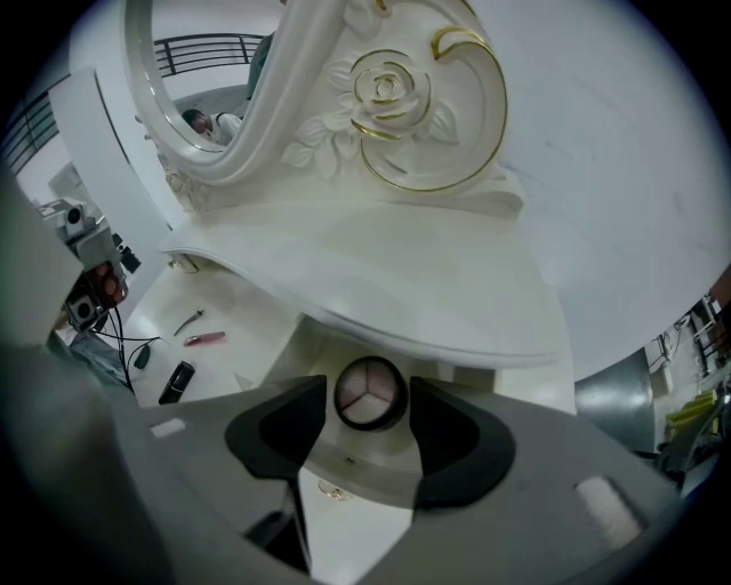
- farther from viewpoint the spot at pixel [237, 160] vs the spot at pixel [491, 207]: spot at pixel [237, 160]
- depth separation the spot at pixel [299, 321] to the spot at pixel [252, 181] (millimetres): 74
- camera range to the spot at pixel [247, 303] (millimetres): 224
